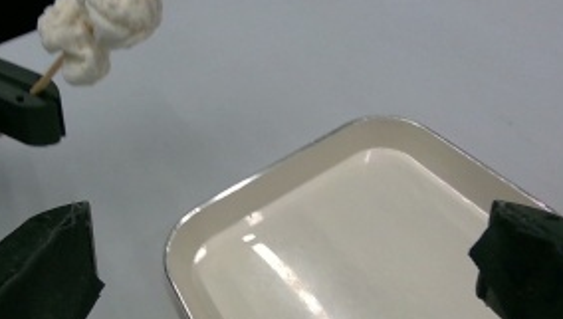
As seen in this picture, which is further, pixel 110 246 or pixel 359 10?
pixel 359 10

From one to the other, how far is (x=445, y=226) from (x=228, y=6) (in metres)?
0.291

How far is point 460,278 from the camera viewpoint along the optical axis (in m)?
0.185

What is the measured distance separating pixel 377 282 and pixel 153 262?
0.110 meters

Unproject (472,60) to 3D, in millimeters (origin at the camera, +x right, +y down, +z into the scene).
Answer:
(124, -64, 295)

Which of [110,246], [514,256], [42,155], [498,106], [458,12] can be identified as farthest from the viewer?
[458,12]

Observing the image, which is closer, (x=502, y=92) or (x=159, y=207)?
(x=159, y=207)

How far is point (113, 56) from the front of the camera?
0.372 meters

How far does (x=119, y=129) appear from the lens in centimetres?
29.6

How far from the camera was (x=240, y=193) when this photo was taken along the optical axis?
21.9cm

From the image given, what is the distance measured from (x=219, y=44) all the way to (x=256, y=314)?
241mm

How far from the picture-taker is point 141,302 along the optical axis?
0.199 meters

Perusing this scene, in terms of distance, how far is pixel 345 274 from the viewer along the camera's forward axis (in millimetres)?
194

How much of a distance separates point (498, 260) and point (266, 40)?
11.55 inches

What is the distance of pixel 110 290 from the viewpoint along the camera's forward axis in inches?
8.09

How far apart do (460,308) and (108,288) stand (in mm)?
162

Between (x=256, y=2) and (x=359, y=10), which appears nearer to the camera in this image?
(x=359, y=10)

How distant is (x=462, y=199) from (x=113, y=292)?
0.177 meters

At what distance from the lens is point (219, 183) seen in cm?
24.8

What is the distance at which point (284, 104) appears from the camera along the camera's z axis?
291mm

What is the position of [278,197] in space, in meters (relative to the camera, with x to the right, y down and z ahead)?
(-0.002, 0.020, 0.230)

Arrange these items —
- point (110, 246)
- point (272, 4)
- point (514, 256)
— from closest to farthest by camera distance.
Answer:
point (514, 256) → point (110, 246) → point (272, 4)

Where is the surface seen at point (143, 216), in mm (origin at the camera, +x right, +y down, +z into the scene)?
(-78, 32, 236)
